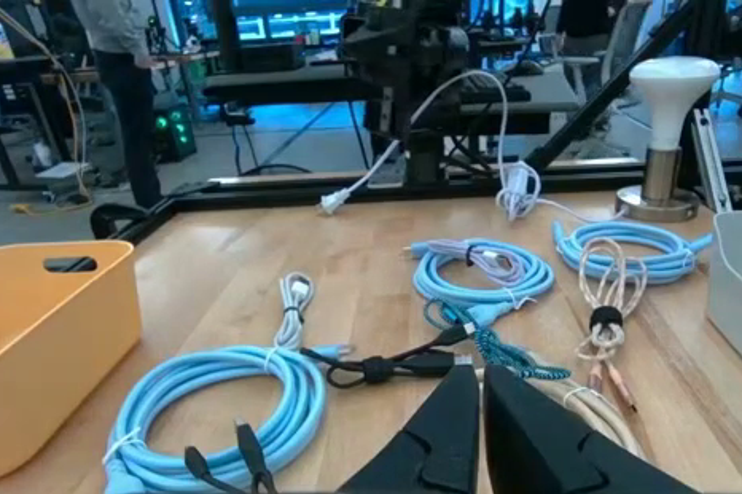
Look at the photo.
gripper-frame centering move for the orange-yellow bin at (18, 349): left: 24.7 cm, down: 7.6 cm
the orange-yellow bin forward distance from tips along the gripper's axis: 16.8 cm
